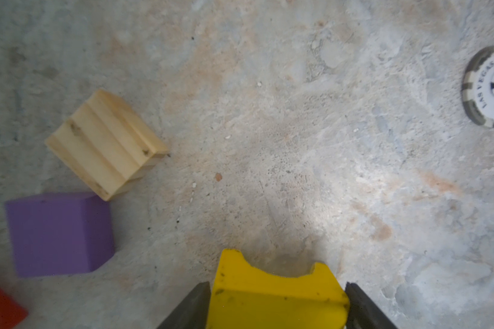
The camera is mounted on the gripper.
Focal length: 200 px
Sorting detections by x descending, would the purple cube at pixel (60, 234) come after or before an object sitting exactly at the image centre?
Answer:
after
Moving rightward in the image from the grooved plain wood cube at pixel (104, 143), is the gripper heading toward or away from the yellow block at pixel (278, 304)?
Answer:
toward
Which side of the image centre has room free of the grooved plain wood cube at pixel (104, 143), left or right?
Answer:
right
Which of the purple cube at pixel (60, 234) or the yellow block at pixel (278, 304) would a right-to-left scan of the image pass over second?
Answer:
the purple cube
